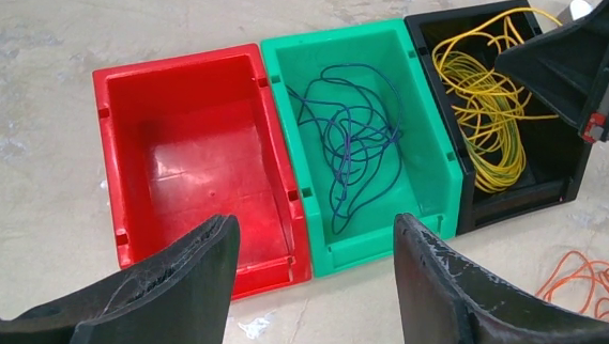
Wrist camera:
Q1. How far into the scene is pixel (565,0), counting from the camera?
A1. 0.490 meters

Q2. Taking depth into account, what's the distance between pixel (565,0) and pixel (537,326)?
A2. 0.549 meters

Q3. Tell me which of pixel (537,326) and pixel (334,270) sits nearer to the lens.
A3. pixel (537,326)

Q4. Depth of pixel (24,251) from the viewer?
A4. 0.370 meters

